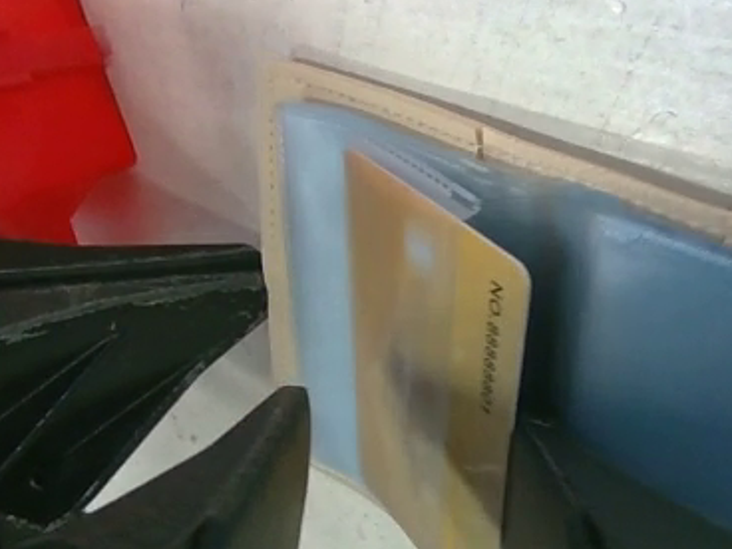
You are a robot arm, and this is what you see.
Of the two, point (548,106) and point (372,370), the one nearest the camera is point (548,106).
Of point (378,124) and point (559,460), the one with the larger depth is point (378,124).
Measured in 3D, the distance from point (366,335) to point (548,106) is 6.2 cm.
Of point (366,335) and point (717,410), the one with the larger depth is point (366,335).
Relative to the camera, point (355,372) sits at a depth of 17.4 cm.
